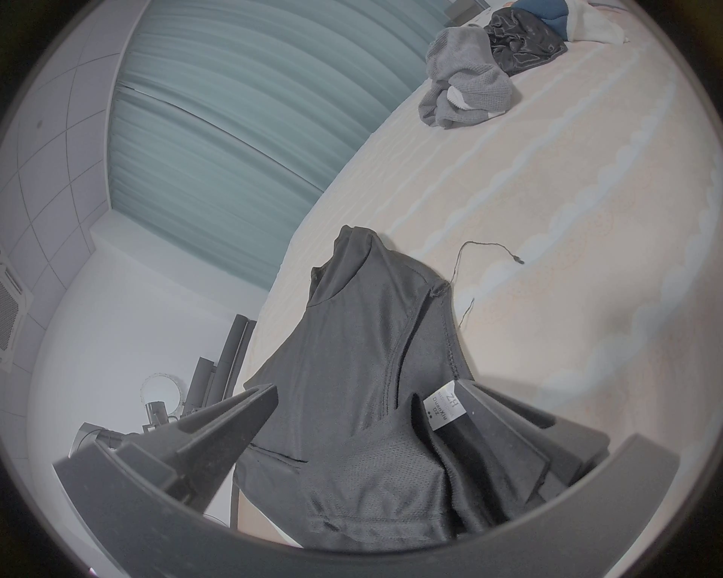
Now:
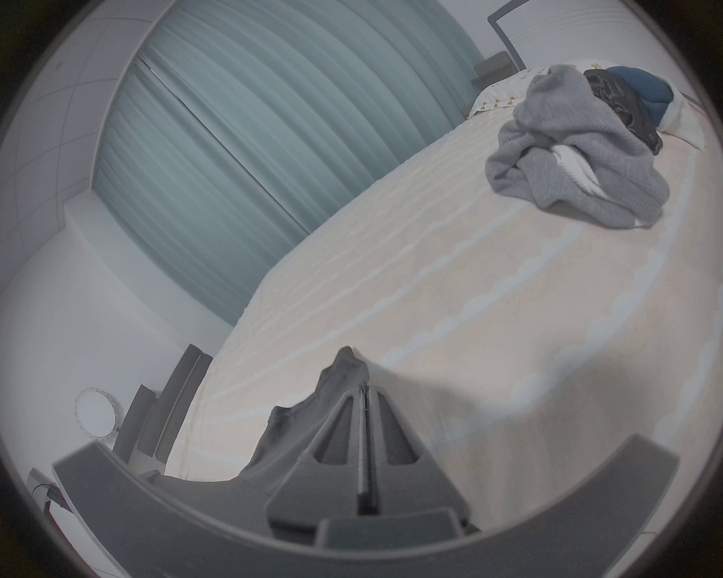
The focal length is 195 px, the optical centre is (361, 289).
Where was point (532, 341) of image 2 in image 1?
[418, 189]
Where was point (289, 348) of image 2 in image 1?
[318, 255]
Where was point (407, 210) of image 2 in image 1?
[384, 152]
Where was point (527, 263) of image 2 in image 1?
[426, 158]
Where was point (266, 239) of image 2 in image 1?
[287, 206]
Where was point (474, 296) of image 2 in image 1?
[402, 183]
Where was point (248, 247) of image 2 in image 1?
[272, 218]
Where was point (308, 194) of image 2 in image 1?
[315, 158]
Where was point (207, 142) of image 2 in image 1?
[213, 135]
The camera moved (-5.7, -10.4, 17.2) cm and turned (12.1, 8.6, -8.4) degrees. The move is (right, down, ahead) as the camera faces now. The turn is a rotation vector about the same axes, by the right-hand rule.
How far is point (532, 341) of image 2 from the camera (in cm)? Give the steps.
Same point in image 1: (418, 189)
Lens distortion: too large to triangulate
Depth by eye ~ 9.8 cm
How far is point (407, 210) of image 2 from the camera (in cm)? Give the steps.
Same point in image 1: (384, 152)
Lens distortion: too large to triangulate
Depth by eye ~ 36.8 cm
